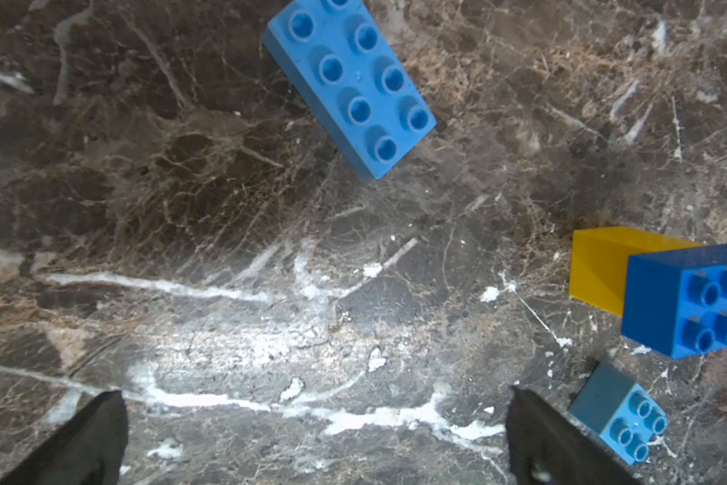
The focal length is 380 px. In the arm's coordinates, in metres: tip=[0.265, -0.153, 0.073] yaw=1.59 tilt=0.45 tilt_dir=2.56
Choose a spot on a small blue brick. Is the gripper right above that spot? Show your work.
Small blue brick: at (325, 41)
Where the gripper would land: (273, 313)
Error right in the image ≈ 0.016 m
Error up in the image ≈ 0.097 m
Image right, in the arm's axes = (cos(yaw), sin(yaw)) = (cos(1.59), sin(1.59)) = (-0.019, 1.000)
Image up, in the arm's axes = (-sin(yaw), cos(yaw)) = (-1.000, -0.019)
Move = error right × image right + error up × image up = 0.016 × (-0.019, 1.000) + 0.097 × (-1.000, -0.019) = (-0.097, 0.014) m
New position = tip + move = (0.265, -0.153) + (-0.097, 0.014) = (0.168, -0.139) m
Length of the move = √((-0.097)² + 0.014²) = 0.098 m
Lined up (within 0.02 m)? 0.098 ≥ 0.02, so no
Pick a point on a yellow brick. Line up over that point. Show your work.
Yellow brick: at (602, 248)
Where the gripper would land: (273, 313)
Error right in the image ≈ 0.149 m
Error up in the image ≈ 0.021 m
Image right, in the arm's axes = (cos(yaw), sin(yaw)) = (cos(1.59), sin(1.59)) = (-0.019, 1.000)
Image up, in the arm's axes = (-sin(yaw), cos(yaw)) = (-1.000, -0.019)
Move = error right × image right + error up × image up = 0.149 × (-0.019, 1.000) + 0.021 × (-1.000, -0.019) = (-0.024, 0.149) m
New position = tip + move = (0.265, -0.153) + (-0.024, 0.149) = (0.241, -0.004) m
Length of the move = √((-0.024)² + 0.149²) = 0.151 m
Lined up to begin with (within 0.02 m)? 0.151 ≥ 0.02, so no
